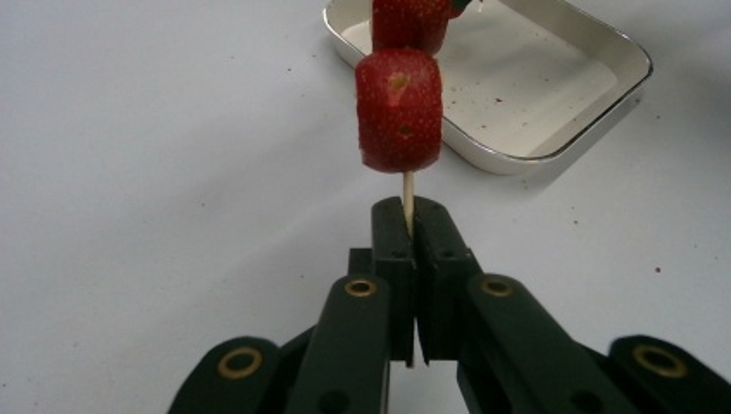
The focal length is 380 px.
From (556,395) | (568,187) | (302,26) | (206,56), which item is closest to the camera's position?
(556,395)

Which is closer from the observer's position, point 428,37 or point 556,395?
point 556,395

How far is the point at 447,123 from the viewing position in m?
0.17

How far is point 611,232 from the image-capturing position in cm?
16.5

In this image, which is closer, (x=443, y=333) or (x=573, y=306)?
(x=443, y=333)

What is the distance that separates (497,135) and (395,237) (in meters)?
0.13

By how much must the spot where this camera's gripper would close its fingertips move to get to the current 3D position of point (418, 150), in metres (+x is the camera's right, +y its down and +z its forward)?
(0.002, -0.020, -0.031)

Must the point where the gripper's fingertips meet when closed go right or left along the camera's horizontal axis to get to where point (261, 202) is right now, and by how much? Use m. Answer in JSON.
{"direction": "left", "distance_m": 0.053}

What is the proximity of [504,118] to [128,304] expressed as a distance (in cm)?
18.6

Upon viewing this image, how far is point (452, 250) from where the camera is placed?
78 millimetres

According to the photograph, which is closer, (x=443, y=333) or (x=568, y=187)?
(x=443, y=333)

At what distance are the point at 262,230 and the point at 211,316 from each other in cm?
3.7

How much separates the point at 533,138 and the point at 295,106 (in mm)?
121

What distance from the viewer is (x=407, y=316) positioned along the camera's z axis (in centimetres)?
7.7

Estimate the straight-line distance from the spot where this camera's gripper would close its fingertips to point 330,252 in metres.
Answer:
0.04

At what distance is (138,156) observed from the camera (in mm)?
161

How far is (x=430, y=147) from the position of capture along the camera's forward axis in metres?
0.08

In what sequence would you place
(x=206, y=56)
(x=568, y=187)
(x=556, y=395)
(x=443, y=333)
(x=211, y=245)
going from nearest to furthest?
(x=556, y=395), (x=443, y=333), (x=211, y=245), (x=568, y=187), (x=206, y=56)

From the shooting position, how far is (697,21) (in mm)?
285

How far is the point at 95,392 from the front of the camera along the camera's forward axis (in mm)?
111

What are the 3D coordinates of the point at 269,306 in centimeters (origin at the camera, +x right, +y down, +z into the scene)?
(-3.4, 3.5, 13.1)

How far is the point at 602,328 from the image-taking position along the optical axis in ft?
0.46

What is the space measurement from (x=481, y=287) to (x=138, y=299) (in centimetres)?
11.7

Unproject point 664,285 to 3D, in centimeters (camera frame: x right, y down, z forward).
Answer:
(12.2, 3.2, 15.2)

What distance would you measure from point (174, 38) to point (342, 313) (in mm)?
210

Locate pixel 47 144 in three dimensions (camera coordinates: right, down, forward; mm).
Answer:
(-137, -27, 160)

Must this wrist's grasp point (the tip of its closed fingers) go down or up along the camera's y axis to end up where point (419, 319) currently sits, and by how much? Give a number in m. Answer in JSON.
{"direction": "down", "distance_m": 0.017}
